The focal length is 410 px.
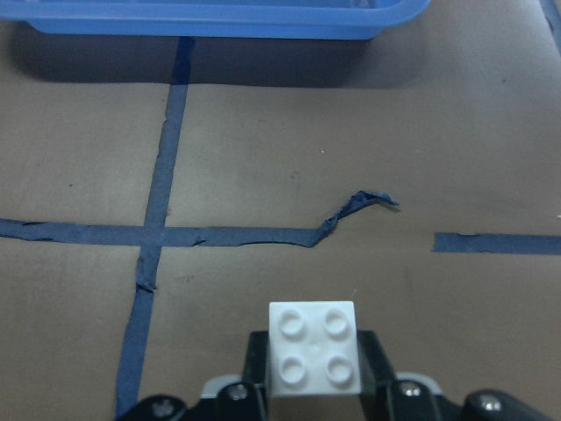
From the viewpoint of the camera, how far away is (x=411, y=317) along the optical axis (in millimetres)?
180

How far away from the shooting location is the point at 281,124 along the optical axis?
224 millimetres

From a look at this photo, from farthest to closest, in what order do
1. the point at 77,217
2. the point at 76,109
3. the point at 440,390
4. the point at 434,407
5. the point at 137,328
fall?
the point at 76,109
the point at 77,217
the point at 137,328
the point at 440,390
the point at 434,407

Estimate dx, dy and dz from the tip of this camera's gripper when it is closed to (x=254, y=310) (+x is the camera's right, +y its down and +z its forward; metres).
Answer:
(-0.024, -0.014, 0.019)

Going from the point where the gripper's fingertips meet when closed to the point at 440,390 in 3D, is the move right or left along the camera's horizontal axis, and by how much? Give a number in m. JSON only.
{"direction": "right", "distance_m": 0.048}

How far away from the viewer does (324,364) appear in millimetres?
142

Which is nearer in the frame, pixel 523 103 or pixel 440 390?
pixel 440 390

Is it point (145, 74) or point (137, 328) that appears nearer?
point (137, 328)

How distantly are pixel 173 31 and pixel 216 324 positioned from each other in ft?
0.55

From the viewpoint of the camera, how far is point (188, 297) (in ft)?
0.59

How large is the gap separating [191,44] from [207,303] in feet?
0.52

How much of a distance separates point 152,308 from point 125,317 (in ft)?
0.04

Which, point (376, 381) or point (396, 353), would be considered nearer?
point (376, 381)

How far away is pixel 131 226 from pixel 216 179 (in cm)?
4.8

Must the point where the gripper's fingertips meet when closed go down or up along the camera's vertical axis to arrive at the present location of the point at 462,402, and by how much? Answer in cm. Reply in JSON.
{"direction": "down", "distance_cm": 2.0}

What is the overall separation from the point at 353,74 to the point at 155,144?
0.12 m

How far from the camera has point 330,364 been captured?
5.57 inches

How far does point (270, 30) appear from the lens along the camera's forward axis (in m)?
0.23

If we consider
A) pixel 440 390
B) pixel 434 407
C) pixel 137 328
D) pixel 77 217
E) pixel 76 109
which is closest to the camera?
pixel 434 407

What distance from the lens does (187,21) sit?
213 millimetres

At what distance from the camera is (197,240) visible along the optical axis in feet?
0.63

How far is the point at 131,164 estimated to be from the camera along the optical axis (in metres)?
0.21

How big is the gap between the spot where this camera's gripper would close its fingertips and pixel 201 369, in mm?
47

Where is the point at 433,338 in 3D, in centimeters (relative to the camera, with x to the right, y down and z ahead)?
(6.6, 5.5, 17.7)

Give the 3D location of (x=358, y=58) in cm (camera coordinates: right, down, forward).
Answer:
(4.7, -9.3, 24.7)

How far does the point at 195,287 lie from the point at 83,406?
0.207 ft

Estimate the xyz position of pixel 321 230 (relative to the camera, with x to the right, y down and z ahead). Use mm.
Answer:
(19, 9, 195)
